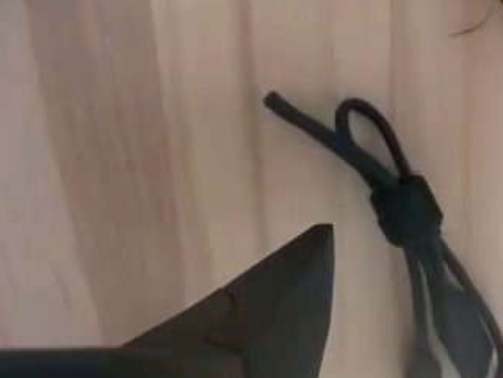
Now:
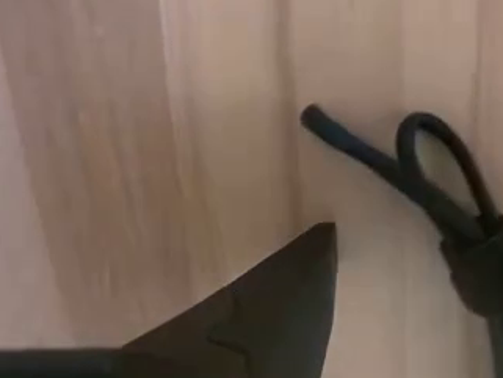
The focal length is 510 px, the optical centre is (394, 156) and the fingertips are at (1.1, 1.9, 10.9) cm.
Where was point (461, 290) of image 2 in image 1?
[385, 230]
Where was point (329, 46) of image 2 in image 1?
[282, 47]
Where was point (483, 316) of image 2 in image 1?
[400, 246]
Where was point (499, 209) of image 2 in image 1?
[412, 169]
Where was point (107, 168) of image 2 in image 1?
[114, 145]
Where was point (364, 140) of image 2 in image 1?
[312, 118]
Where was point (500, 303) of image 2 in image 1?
[410, 235]
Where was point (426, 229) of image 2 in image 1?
[360, 185]
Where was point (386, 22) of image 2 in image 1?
[322, 27]
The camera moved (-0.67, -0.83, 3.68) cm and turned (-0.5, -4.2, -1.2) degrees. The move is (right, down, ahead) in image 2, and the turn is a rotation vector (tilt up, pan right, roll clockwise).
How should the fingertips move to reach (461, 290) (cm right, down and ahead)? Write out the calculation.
Match in image 1: (385, 230)
Lens distortion: small
With the camera's turn undone = (385, 230) rotated by (0.5, 4.2, 1.2) degrees = (421, 226)
Disparity in y = 226 - 290 = -64 px
Pixels from centre = 226 - 156 = 70 px
Depth = (focal length × move down - pixels from centre × move ahead) / disparity = (510 × (-0.83) - 70 × 3.68) / (-64) = (-423.3 - 257.6) / (-64) = -680.9 / (-64) = 10.6 cm
Right of the camera = (x - centre x) × depth / focal length = (461 - 394) × 10.6 / 510 = 1.4 cm
Down from the camera = (y - centre y) × depth / focal length = (290 - 156) × 10.6 / 510 = 2.8 cm
From the fingertips = (right, down, depth) - fingertips = (1.4, 2.8, 10.6) - (1.1, 1.9, 10.9) = (0.3, 0.9, -0.3) cm
Between the fingers? yes
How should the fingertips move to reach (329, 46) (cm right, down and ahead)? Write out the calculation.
Match in image 1: (282, 47)
Lens distortion: small
With the camera's turn undone = (282, 47) rotated by (0.5, 4.2, 1.2) degrees = (323, 42)
Disparity in x = 323 - 329 = -6 px, too small to triangulate
Estimated depth ≈ 10.0 cm
Right of the camera = (x - centre x) × depth / focal length = (329 - 394) × 10.0 / 510 = -1.3 cm
Down from the camera = (y - centre y) × depth / focal length = (46 - 156) × 10.0 / 510 = -2.2 cm
From the fingertips = (right, down, depth) - fingertips = (-1.3, -2.2, 10.0) - (1.1, 1.9, 10.9) = (-2.4, -4.1, -0.9) cm
Between the fingers? no
